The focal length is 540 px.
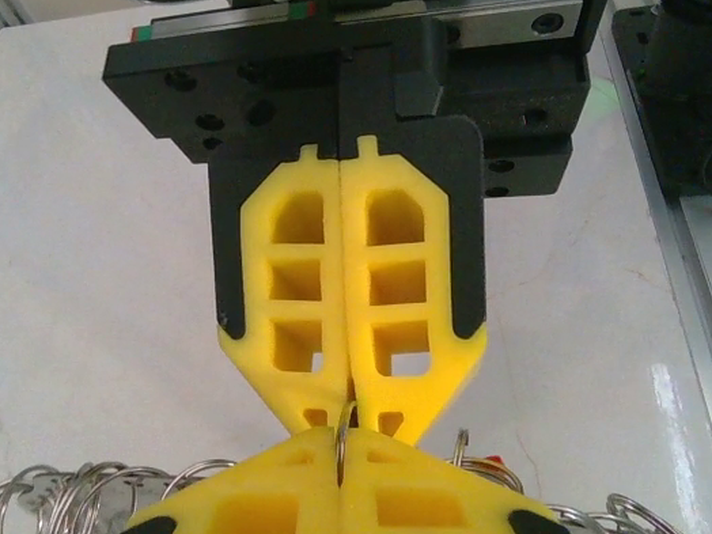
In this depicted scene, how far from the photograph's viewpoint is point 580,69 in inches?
4.67

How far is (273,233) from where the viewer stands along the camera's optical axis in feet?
0.343

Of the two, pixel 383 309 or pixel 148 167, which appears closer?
pixel 383 309

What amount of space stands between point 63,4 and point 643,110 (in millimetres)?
736

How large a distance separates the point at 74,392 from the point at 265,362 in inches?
10.94

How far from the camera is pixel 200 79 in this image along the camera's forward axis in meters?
0.109

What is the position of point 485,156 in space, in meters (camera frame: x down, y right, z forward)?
(-0.028, 0.033, 0.137)

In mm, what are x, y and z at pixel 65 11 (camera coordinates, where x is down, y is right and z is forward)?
(-357, -405, 718)

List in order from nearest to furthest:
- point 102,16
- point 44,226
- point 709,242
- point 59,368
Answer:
point 709,242 → point 59,368 → point 44,226 → point 102,16

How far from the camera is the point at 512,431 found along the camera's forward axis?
267 mm

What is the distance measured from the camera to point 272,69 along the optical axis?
106mm

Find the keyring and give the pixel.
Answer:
(344, 424)

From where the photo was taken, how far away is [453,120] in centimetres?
9.7

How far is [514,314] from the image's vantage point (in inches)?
11.96

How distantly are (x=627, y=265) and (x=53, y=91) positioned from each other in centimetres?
56.5

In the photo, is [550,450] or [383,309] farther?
[550,450]

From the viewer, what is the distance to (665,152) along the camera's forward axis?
13.42 inches

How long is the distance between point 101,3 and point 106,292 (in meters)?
0.532

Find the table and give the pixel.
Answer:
[63, 272]
